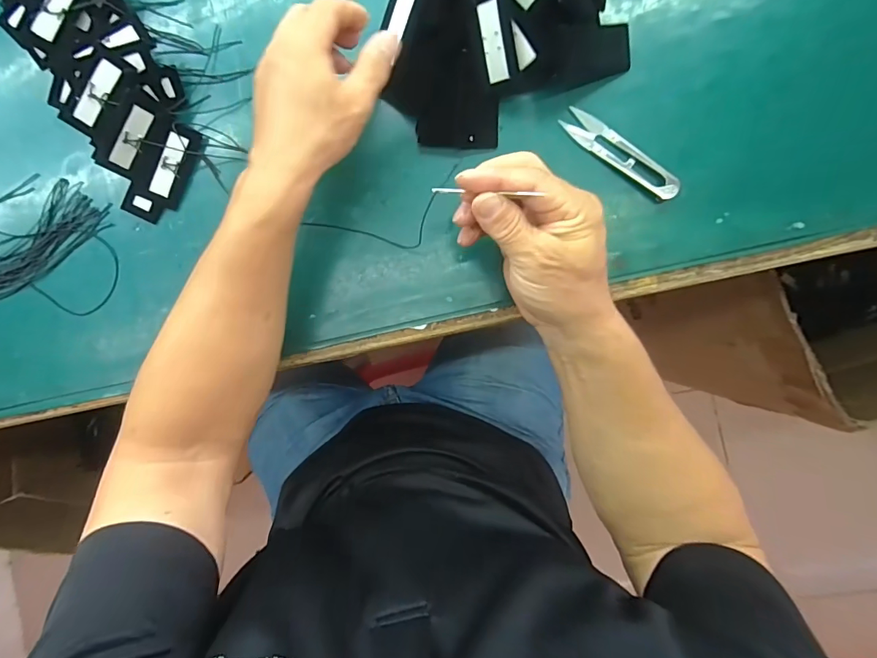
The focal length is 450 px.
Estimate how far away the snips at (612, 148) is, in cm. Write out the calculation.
Edges: (569, 109), (680, 191)
Actual size: about 10.8 cm
Size in pixels = sqrt((680 - 569)^2 + (191 - 109)^2) = 138 px
Depth = focal length * actual size / size in pixels = 450 * 10.8 / 138 = 35.2 cm
